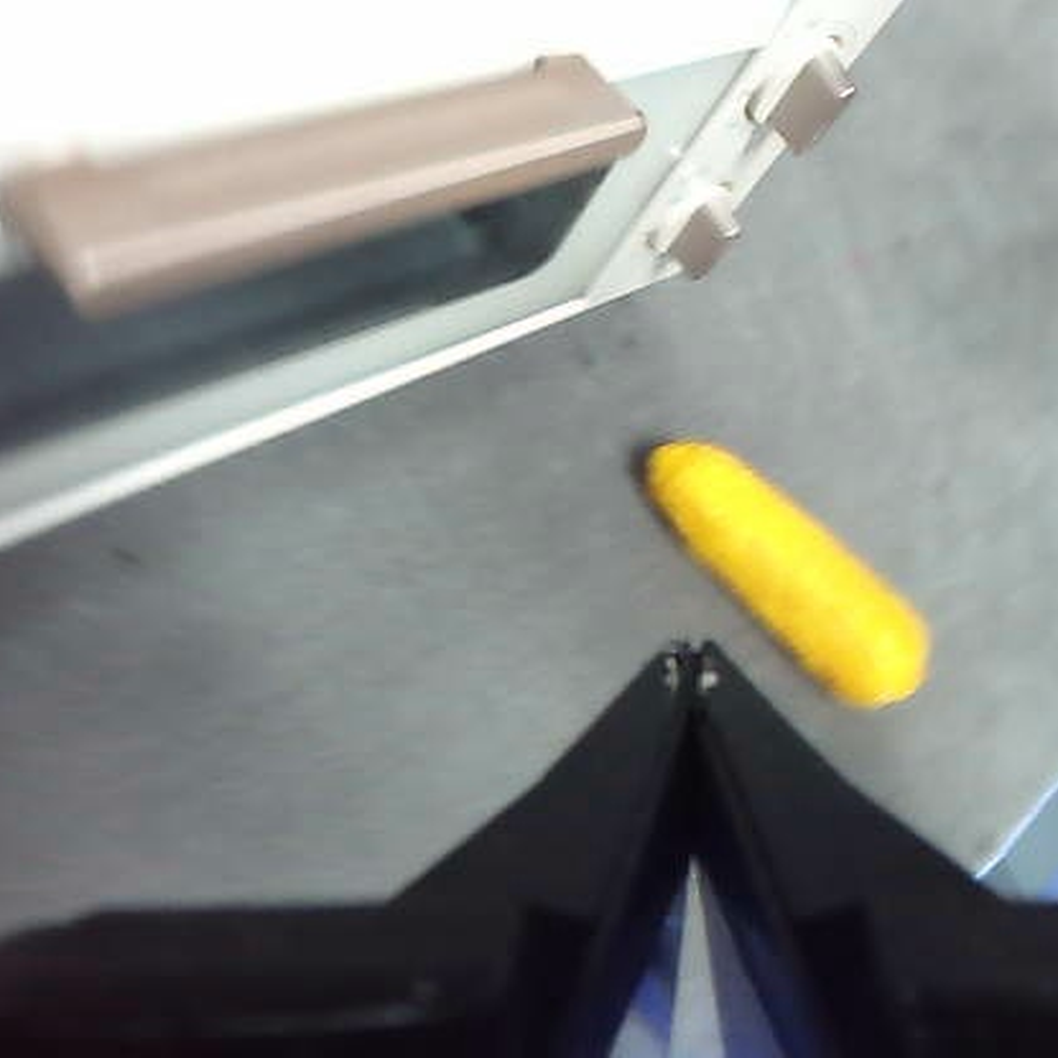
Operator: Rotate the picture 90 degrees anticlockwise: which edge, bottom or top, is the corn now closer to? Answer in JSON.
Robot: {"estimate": "top"}
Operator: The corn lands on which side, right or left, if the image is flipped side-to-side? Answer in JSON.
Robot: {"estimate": "left"}
